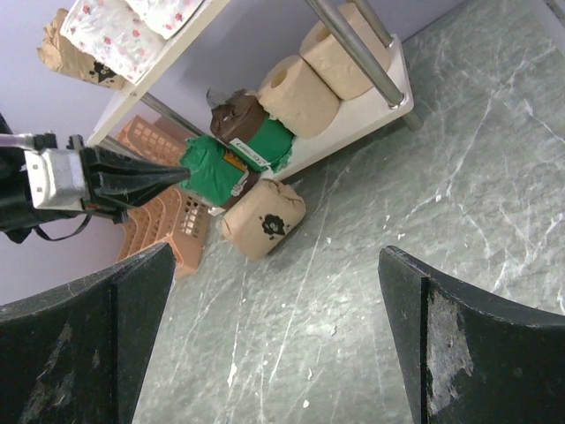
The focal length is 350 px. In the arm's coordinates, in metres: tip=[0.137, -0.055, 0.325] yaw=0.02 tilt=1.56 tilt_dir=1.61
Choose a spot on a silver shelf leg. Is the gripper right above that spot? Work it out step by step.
Silver shelf leg: at (338, 26)
Spot straight below the gripper: (512, 377)
Offset right in the image ≈ -0.003 m
Offset up in the image ≈ 0.374 m
Image right, in the arm's axes = (cos(yaw), sin(yaw)) = (cos(0.02), sin(0.02)) = (1.000, 0.020)
Image up, in the arm's axes = (-sin(yaw), cos(yaw)) = (-0.020, 1.000)
Move = offset right × image right + offset up × image up = -0.003 × (1.000, 0.020) + 0.374 × (-0.020, 1.000) = (-0.010, 0.374) m
Goal = tip + move = (0.137, -0.055) + (-0.010, 0.374) = (0.127, 0.319) m
Distance to move = √((-0.010)² + 0.374²) = 0.374 m
Lined up (within 0.02 m)? 0.374 ≥ 0.02, so no
